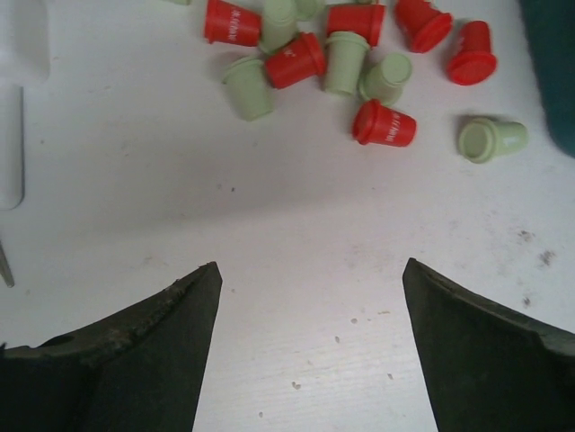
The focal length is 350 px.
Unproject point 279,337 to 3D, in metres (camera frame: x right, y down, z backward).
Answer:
(-0.007, 0.098, -0.288)

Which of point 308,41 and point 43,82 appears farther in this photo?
point 43,82

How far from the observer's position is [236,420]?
0.931ft

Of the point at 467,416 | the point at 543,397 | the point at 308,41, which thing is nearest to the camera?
the point at 543,397

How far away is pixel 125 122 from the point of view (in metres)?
0.292

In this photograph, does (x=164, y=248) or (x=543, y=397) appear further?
(x=164, y=248)

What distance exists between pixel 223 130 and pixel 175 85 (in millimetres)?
56

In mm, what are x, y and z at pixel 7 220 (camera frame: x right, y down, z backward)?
(-229, 2, -284)

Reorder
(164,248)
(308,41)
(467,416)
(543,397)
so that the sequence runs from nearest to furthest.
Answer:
(543,397) < (467,416) < (308,41) < (164,248)

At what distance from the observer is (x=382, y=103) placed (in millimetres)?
293

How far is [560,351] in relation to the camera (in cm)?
6.2

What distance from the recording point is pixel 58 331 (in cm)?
27.9

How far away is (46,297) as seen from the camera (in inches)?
11.13

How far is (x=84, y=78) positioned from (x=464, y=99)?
1.069 feet

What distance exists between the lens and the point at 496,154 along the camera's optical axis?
275 mm

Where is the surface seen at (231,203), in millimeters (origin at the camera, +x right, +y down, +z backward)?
(-47, -11, -292)

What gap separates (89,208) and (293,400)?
0.230 m

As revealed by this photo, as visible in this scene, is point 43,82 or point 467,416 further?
point 43,82

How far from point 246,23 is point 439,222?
225mm

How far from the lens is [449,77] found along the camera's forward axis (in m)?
0.304

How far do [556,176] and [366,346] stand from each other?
0.222 metres

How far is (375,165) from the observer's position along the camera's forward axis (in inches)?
11.72

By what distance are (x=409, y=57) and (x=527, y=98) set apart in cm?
11.1
